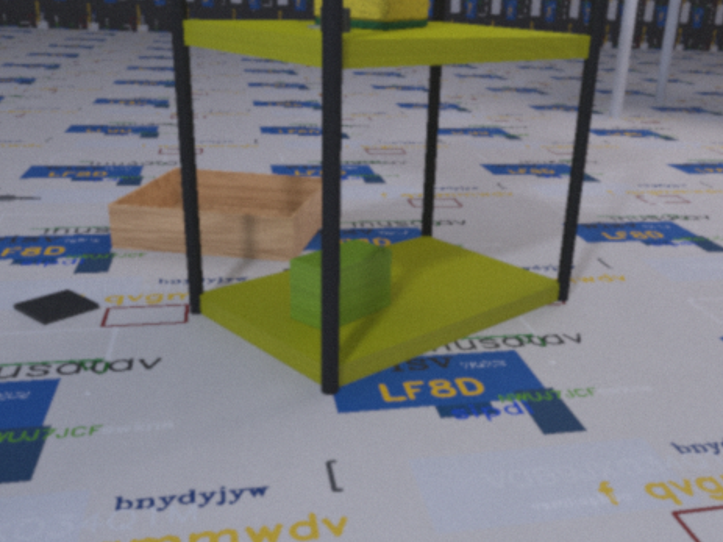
Which is closer: the tray at 222,227, the sponge at 381,5? Answer: the sponge
Which is closer: point 614,221, the tile at 56,306? Answer: the tile at 56,306
Which is closer: point 466,299, point 487,238? Answer: point 466,299
Which is closer: point 583,260, point 228,299? Answer: point 228,299
Give the depth of the block at 356,283 relative to the camera. Answer: approx. 60.5 centimeters
distance camera point 188,180 Answer: approx. 62.4 centimeters
